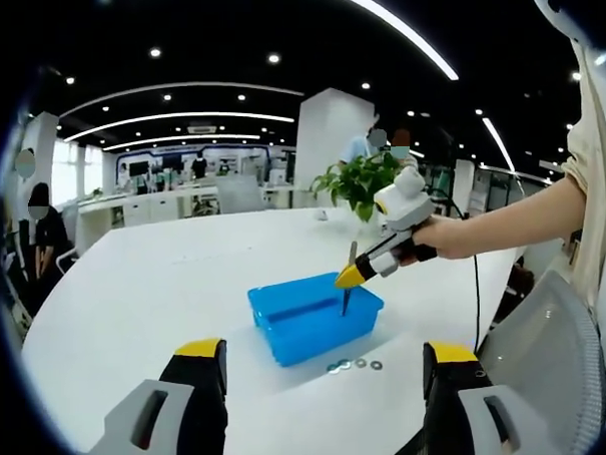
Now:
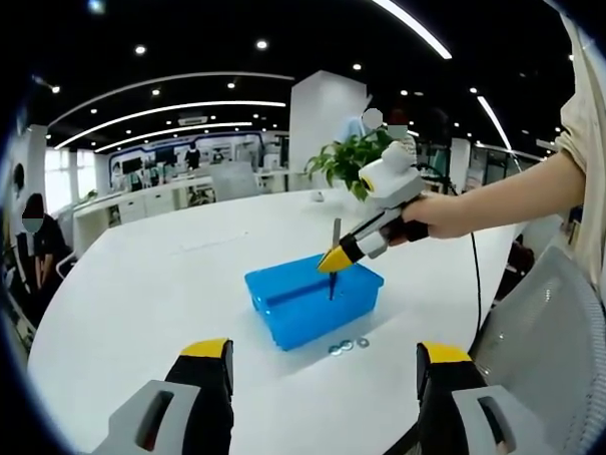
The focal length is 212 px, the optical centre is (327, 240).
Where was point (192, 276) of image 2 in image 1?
[194, 286]
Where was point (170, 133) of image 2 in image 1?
[179, 140]
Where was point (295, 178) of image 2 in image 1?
[300, 195]
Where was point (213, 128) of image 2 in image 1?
[221, 139]
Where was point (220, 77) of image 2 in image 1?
[231, 88]
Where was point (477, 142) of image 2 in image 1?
[481, 164]
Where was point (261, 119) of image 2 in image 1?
[269, 133]
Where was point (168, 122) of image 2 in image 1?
[178, 129]
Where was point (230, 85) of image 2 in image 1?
[241, 97]
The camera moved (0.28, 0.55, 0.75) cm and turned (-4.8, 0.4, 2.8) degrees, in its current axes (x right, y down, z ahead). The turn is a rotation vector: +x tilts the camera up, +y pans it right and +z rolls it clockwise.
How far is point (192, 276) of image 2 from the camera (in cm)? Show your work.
In image 1: (194, 286)
Lens distortion: too large to triangulate
Depth by eye ≈ 36.5 cm
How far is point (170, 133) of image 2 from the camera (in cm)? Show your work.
In image 1: (179, 140)
Lens distortion: too large to triangulate
Depth by eye ≈ 342.1 cm
